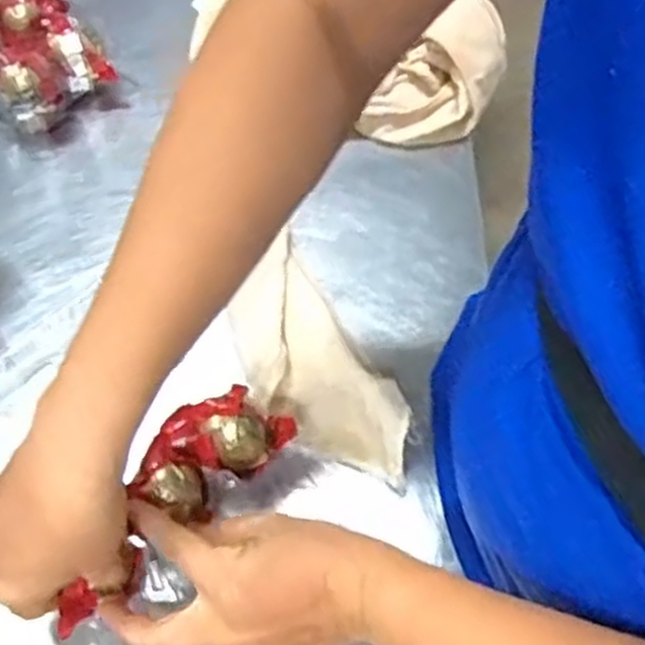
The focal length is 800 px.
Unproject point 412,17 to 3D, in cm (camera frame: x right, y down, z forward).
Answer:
(3.5, -12.1, 32.1)

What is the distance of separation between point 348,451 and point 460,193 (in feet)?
0.802

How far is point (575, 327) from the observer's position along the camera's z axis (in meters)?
0.300

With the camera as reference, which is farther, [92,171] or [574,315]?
[92,171]

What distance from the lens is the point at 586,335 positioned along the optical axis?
29.5 centimetres

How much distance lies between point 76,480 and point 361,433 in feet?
0.752

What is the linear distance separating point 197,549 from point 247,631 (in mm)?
46

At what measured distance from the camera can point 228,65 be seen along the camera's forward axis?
31.3 centimetres

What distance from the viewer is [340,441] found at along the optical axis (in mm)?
521

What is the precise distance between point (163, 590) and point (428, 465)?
179 mm

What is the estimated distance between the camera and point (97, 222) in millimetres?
607

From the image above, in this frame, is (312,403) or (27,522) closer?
(27,522)

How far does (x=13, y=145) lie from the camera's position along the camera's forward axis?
641 millimetres

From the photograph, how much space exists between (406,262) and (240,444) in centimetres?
21.4

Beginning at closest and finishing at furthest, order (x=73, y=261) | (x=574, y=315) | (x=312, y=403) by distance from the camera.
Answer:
(x=574, y=315)
(x=312, y=403)
(x=73, y=261)

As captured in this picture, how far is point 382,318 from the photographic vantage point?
57.5 centimetres

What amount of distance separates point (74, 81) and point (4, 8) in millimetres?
86

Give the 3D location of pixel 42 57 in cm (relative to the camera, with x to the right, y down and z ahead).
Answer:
(-22.0, -20.8, 59.9)

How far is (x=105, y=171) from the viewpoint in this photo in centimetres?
63.3

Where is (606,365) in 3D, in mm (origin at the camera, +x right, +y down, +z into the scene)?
(96, 15, 292)

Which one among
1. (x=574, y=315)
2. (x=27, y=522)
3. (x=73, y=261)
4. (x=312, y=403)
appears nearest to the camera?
(x=574, y=315)

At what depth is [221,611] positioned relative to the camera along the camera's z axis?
0.391m

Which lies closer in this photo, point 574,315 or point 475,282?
point 574,315
